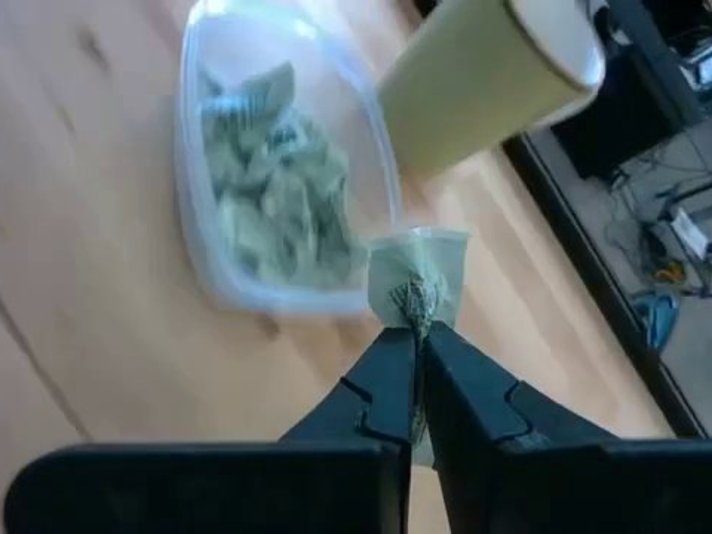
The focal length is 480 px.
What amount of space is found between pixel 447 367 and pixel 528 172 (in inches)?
14.04

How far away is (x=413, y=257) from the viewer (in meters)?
0.10

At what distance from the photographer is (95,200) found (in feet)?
0.65

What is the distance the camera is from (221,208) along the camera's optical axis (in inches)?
8.21

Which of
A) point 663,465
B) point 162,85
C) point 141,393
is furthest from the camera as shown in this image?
point 162,85

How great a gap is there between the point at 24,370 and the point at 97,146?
0.09 meters

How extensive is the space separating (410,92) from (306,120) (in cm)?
7.1

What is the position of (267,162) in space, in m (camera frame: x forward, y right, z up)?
(0.223, -0.040, 0.048)

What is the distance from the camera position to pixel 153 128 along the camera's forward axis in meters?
0.22

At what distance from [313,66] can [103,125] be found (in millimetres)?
108

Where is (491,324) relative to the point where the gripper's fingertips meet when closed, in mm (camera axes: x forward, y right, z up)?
(208, 74, -20)

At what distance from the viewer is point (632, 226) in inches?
102.56

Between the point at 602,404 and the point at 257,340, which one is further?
the point at 602,404

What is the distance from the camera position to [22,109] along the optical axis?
7.62 inches

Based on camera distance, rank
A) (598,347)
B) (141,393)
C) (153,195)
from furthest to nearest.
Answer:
(598,347)
(153,195)
(141,393)

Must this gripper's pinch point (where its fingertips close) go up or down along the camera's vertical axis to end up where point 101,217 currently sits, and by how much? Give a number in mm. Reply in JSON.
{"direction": "up", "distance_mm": 38}

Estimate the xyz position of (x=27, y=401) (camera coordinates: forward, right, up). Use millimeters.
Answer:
(163, -107, -44)

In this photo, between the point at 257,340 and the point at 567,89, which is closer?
the point at 257,340

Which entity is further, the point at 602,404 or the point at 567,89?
the point at 602,404

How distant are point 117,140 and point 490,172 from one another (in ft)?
0.88

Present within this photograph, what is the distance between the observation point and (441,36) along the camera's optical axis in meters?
0.26

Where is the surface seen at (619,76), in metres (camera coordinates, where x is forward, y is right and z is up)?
(2.139, 1.212, 0.877)

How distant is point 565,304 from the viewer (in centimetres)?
37.9

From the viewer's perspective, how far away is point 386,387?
7.3 centimetres

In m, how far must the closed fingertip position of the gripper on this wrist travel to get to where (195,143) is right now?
0.12

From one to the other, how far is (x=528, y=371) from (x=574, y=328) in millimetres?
80

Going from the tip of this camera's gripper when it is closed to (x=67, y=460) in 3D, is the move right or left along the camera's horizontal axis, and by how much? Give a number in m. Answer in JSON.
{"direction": "left", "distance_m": 0.037}
